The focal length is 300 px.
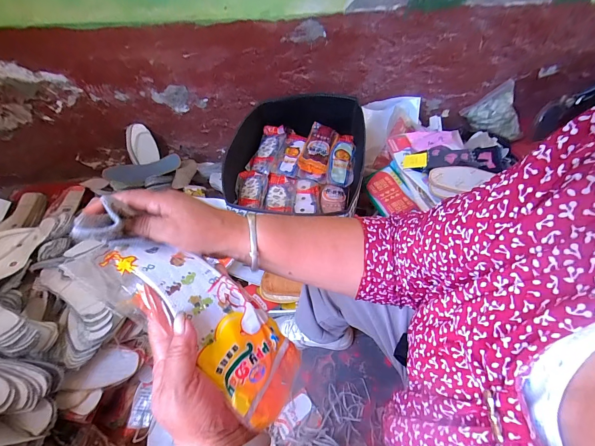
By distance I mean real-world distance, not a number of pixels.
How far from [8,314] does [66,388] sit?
19.3 centimetres

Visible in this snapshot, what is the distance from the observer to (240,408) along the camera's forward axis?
0.803ft

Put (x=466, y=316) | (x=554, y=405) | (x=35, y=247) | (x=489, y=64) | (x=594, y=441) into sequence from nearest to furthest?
(x=594, y=441) < (x=554, y=405) < (x=466, y=316) < (x=35, y=247) < (x=489, y=64)

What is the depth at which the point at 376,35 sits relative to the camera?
3.178ft

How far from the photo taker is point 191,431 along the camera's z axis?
8.53 inches

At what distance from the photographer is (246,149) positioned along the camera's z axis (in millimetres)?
1047

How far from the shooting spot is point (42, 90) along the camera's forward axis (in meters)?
0.924

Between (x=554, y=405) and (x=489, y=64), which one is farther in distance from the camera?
(x=489, y=64)

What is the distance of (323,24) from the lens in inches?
36.05

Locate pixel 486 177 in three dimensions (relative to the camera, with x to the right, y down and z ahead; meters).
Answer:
(0.389, -0.094, 0.612)

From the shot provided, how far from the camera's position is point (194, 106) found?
3.469 ft

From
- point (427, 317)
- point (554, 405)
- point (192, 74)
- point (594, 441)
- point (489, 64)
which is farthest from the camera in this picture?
point (489, 64)

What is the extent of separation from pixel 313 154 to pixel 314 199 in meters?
0.174

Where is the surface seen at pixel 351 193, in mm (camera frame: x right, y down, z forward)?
(150, -82, 829)

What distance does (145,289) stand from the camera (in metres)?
0.248

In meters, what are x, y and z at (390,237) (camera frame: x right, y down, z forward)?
(0.109, 0.017, 0.346)

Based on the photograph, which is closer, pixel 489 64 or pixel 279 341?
pixel 279 341

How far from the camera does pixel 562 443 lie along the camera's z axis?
0.548 ft

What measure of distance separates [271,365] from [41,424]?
600 mm

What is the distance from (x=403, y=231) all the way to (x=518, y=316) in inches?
5.71

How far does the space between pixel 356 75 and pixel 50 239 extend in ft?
3.529

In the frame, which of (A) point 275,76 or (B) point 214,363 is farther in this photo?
(A) point 275,76

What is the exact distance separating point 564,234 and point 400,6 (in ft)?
3.316
